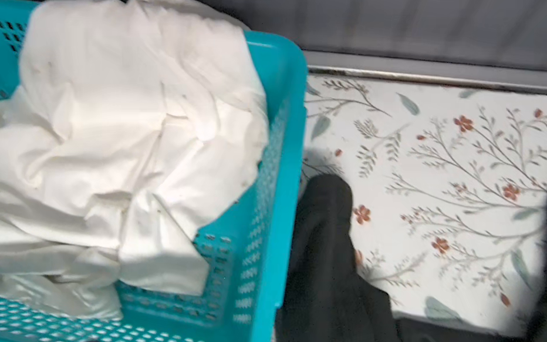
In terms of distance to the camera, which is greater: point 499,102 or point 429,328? point 499,102
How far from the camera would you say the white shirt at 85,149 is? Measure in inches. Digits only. 15.6
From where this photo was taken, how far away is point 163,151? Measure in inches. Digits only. 15.3
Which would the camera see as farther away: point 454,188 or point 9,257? point 454,188
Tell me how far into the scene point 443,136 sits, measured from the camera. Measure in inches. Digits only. 16.5
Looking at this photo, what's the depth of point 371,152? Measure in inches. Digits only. 16.2
